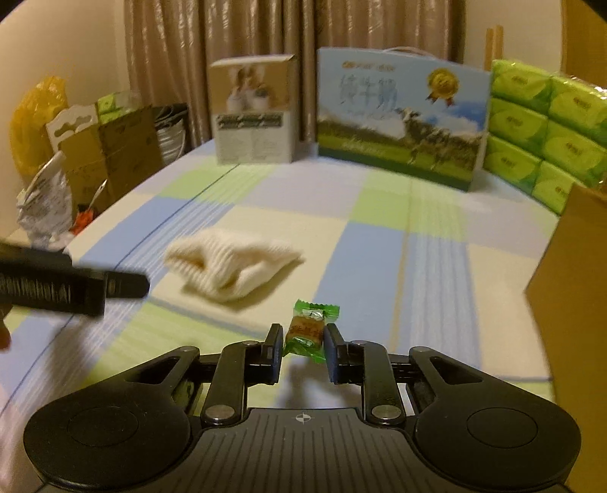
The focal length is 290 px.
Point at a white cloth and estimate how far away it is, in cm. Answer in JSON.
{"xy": [224, 264], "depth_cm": 20.2}
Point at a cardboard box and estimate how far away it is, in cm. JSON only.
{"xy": [118, 151], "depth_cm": 85.4}
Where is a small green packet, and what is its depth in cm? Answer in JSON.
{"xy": [310, 317], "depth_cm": 14.8}
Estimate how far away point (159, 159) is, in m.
1.152
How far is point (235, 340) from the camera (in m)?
0.203
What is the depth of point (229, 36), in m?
1.018
